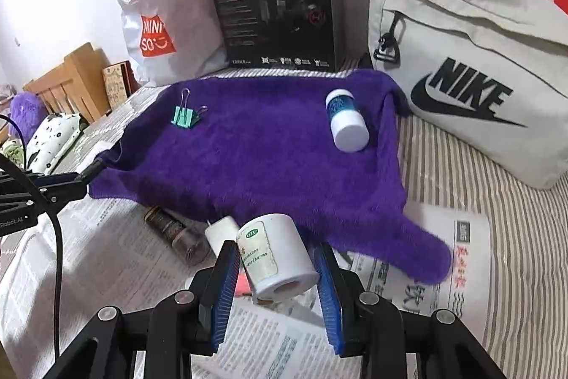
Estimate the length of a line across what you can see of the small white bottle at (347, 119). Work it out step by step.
Physical span ~ 3.3 cm
Opposite edges: (330, 124), (362, 116)
Span in pixels = sqrt((362 - 330)**2 + (124 - 116)**2) = 33 px
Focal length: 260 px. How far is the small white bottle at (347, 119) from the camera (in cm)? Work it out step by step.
Depth = focal length * physical span / span in pixels = 260 * 3.3 / 33 = 26.0 cm
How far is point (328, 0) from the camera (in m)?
0.310
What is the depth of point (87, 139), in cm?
41.2
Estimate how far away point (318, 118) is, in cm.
30.6
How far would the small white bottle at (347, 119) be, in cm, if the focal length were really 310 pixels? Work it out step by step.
Depth = focal length * physical span / span in pixels = 310 * 3.3 / 33 = 31.0 cm
